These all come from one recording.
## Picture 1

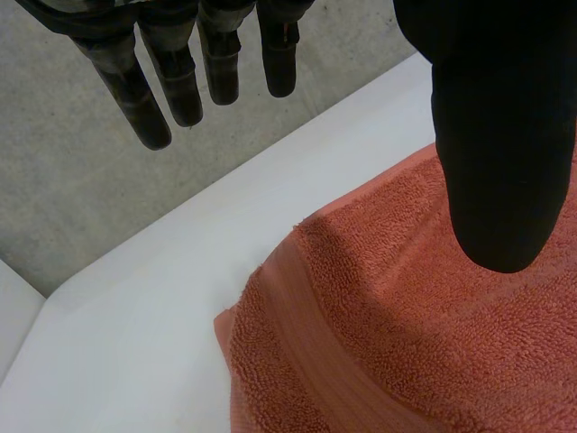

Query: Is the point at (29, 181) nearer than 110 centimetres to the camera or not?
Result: Yes.
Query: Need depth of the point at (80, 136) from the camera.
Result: Approx. 54 centimetres.
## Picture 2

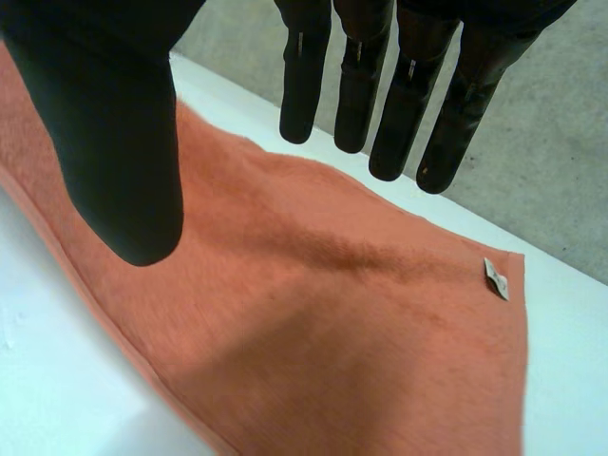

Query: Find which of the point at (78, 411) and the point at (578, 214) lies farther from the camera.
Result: The point at (578, 214).
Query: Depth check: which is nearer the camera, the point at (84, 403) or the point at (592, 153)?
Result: The point at (84, 403).
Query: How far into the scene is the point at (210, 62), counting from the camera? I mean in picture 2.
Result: Approx. 88 centimetres.
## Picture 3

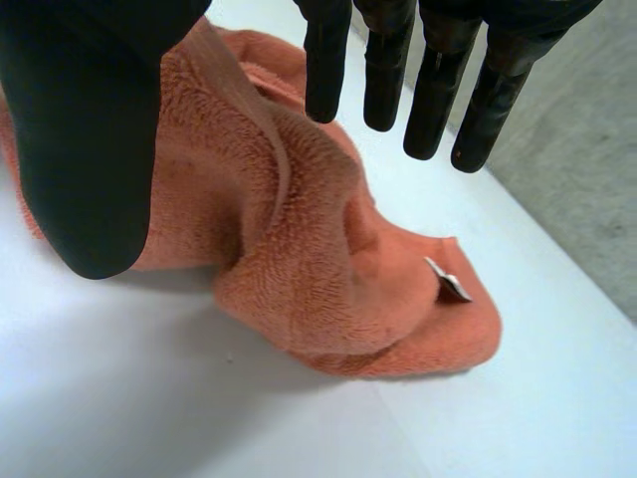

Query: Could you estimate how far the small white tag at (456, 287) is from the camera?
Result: Approx. 30 centimetres.
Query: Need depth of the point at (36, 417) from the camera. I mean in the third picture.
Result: Approx. 14 centimetres.
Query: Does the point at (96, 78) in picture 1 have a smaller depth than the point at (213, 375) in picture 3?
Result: No.
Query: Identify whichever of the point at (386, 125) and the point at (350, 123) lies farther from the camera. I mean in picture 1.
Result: The point at (350, 123).
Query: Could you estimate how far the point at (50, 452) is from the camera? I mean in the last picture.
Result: Approx. 14 centimetres.
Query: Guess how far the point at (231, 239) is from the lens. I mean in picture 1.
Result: Approx. 44 centimetres.
